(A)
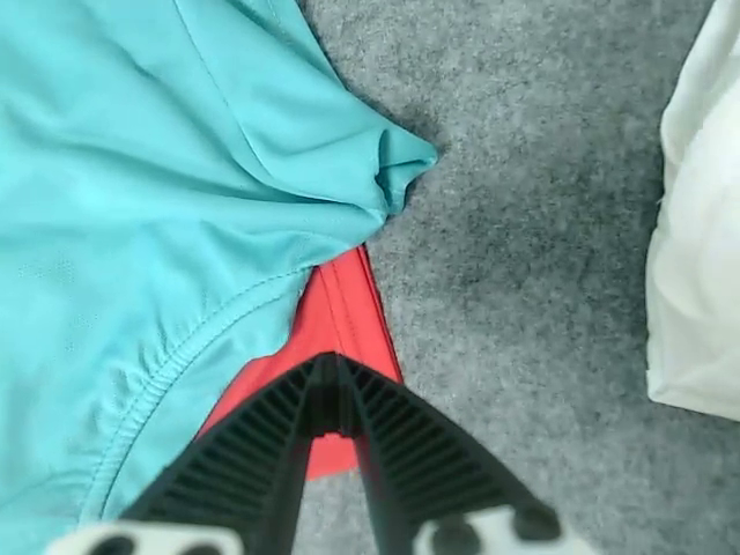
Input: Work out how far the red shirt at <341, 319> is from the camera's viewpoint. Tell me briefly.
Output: Somewhere near 20.0 centimetres.
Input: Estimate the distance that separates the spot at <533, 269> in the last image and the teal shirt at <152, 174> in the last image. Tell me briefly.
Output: Somewhere around 14.3 centimetres.
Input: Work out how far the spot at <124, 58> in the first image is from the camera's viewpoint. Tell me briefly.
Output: 18.7 centimetres from the camera.
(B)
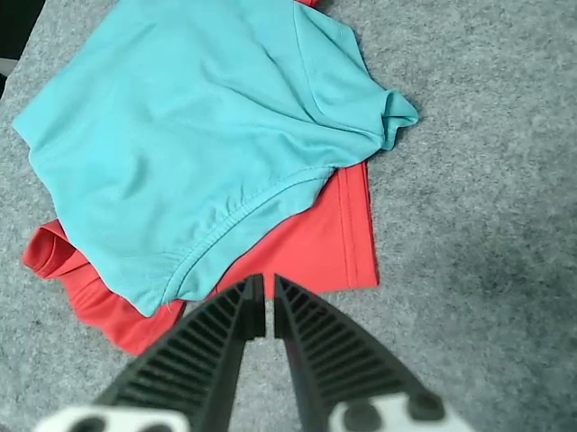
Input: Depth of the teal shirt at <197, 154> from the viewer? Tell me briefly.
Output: 29.0 centimetres.
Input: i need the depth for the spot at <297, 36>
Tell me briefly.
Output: I'd estimate 28.2 centimetres.
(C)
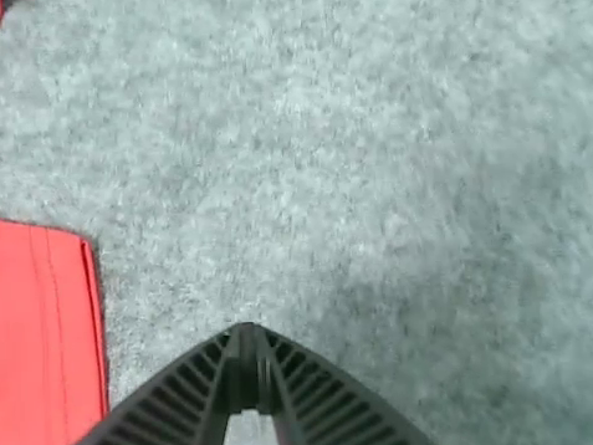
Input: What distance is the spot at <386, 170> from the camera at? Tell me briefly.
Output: Somewhere near 20.1 centimetres.
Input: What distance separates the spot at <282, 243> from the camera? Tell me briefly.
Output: About 19.2 centimetres.
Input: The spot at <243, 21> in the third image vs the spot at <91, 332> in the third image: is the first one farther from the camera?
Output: yep
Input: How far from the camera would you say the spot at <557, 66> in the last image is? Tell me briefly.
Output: The depth is 21.5 centimetres.
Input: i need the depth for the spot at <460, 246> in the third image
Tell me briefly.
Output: Roughly 19.2 centimetres.
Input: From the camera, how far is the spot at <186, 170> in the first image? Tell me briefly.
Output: 19.1 centimetres.
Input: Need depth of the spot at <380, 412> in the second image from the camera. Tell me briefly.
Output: It's 7.3 centimetres away.
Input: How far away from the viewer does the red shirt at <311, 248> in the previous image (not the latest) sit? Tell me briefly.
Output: Estimated at 26.3 centimetres.
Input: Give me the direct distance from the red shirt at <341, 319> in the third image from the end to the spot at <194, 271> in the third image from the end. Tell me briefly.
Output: I get 5.8 centimetres.
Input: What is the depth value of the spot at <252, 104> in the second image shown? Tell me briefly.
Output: The spot at <252, 104> in the second image shown sits about 27.8 centimetres away.
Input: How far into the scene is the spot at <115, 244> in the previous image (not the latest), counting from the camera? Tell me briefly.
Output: Looks like 26.2 centimetres.
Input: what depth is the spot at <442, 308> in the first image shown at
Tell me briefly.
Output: About 19.6 centimetres.
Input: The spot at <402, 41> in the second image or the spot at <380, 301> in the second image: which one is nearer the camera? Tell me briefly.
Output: That would be the spot at <380, 301> in the second image.
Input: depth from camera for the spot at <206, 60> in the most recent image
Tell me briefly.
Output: Roughly 21.5 centimetres from the viewpoint.
